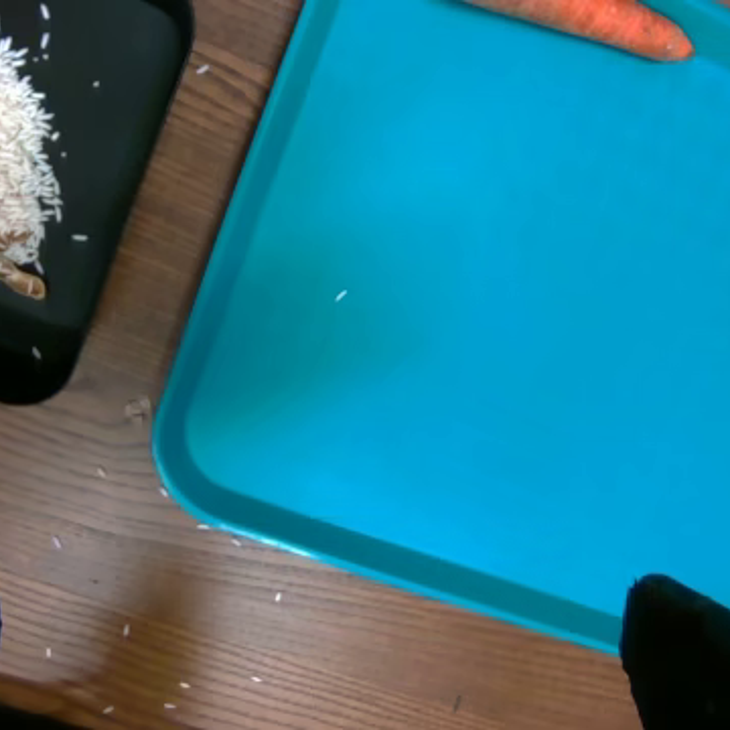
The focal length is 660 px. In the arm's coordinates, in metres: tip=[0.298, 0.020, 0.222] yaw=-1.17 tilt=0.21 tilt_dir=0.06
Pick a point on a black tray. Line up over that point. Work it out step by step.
Black tray: at (118, 39)
Where the gripper would land: (277, 317)
Gap right in the picture ≈ -0.067 m
Gap up in the picture ≈ 0.119 m
Picture right, in the arm's axes = (cos(yaw), sin(yaw)) = (cos(-1.17), sin(-1.17)) = (0.390, -0.921)
Picture up, in the arm's axes = (-sin(yaw), cos(yaw)) = (0.921, 0.390)
Move = gap right · picture right + gap up · picture up = -0.067 · (0.390, -0.921) + 0.119 · (0.921, 0.390) = (0.083, 0.108) m
New position = tip + move = (0.298, 0.020) + (0.083, 0.108) = (0.381, 0.128) m
Length of the move = √(0.083² + 0.108²) = 0.136 m
Already lined up (within 0.02 m)? 0.136 ≥ 0.02, so no
